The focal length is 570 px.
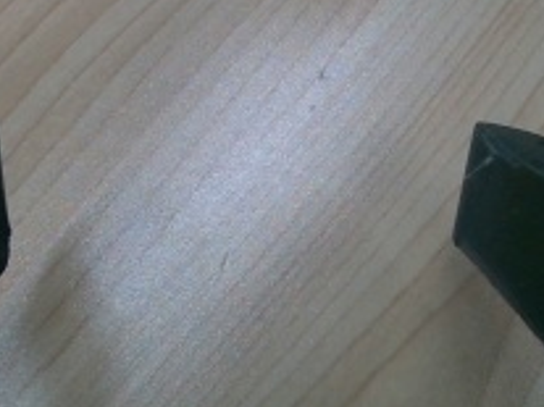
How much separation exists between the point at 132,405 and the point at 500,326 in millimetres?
72

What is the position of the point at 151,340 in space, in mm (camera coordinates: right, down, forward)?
(-24, 27, 111)

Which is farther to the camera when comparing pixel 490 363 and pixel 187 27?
pixel 187 27

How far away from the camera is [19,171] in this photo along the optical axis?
0.121 meters

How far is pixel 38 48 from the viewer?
13.3 centimetres

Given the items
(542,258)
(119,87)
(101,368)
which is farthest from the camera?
(119,87)

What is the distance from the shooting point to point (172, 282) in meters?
0.116

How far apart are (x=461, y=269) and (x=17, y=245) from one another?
0.300ft

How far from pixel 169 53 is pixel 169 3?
1.5 cm

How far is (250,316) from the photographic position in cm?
11.5

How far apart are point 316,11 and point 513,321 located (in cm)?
8.2

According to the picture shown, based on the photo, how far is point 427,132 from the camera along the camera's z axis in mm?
132

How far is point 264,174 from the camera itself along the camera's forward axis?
125mm

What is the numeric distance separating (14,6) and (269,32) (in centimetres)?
6.6

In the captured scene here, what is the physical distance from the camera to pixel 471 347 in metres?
0.116

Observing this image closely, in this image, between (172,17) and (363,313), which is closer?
(363,313)

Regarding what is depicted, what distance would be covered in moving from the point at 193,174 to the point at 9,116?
0.151ft

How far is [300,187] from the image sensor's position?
125 mm

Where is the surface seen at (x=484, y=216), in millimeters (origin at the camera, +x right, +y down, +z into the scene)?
(34, 2, 98)

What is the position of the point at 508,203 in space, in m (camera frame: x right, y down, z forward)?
(0.035, 0.000, 0.091)

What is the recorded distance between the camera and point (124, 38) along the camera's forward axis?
0.445 ft

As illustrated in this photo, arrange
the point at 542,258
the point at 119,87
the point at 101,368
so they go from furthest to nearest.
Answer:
the point at 119,87, the point at 101,368, the point at 542,258
